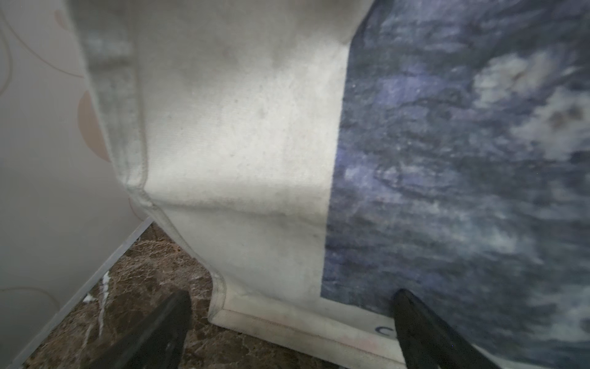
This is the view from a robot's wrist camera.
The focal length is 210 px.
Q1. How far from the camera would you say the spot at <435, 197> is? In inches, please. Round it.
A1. 3 in

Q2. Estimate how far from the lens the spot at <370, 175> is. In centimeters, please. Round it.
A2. 8 cm

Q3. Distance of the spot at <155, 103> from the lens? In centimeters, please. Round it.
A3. 8 cm

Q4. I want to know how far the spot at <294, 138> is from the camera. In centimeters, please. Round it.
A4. 8 cm

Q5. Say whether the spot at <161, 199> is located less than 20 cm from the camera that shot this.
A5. yes

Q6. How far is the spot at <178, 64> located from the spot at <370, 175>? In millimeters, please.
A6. 80 mm

